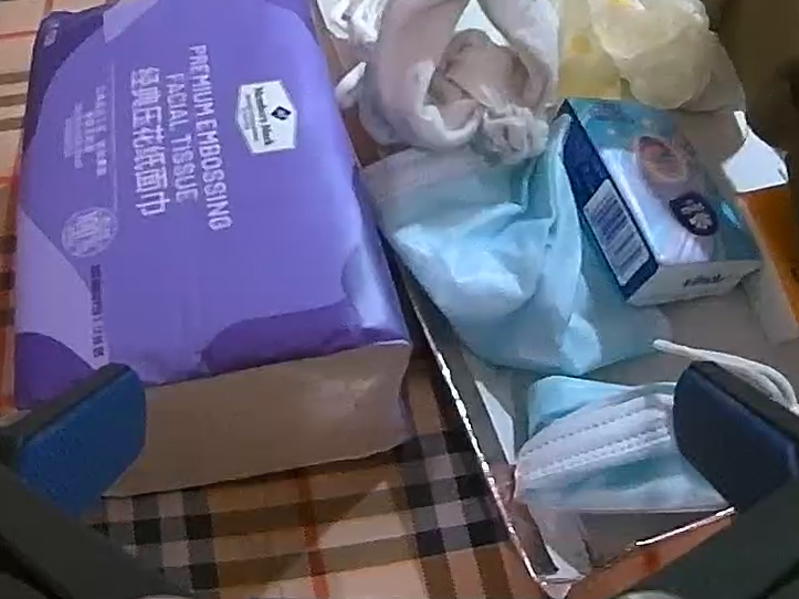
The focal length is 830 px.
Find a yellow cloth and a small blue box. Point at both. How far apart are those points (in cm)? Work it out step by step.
Yellow cloth: at (627, 38), depth ≈ 27.9 cm
Small blue box: at (649, 203), depth ≈ 25.4 cm
Offset across the image ≈ 5.7 cm
Depth offset = 27.9 − 25.4 = 2.5 cm
Distance = √(offset across the image² + depth offset²) = √(5.7² + 2.5²) = 6.2 cm
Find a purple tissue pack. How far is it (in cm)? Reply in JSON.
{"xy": [196, 181], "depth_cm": 20.8}
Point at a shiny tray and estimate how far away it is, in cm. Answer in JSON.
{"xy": [483, 424], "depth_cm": 22.9}
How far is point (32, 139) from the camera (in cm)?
22.0
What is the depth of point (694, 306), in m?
0.27
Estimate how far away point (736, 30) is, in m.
0.27
